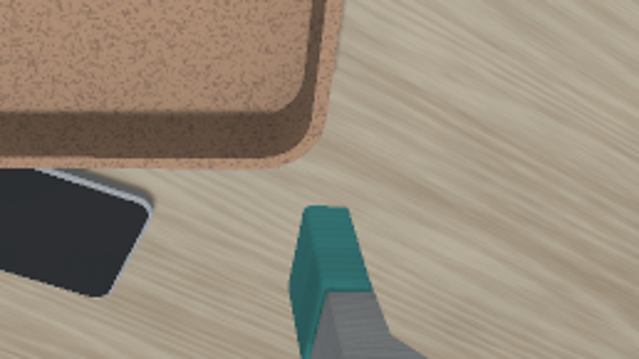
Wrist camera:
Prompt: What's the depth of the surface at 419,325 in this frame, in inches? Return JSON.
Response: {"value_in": 16}

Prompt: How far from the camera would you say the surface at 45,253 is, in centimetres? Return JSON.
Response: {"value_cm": 34}

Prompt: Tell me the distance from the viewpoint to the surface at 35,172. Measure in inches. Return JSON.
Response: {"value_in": 12}

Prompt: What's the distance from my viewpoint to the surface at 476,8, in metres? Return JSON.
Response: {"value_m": 0.30}

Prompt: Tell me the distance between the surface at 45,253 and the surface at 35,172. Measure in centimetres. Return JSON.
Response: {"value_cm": 5}

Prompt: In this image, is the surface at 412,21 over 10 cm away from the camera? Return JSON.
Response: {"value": true}

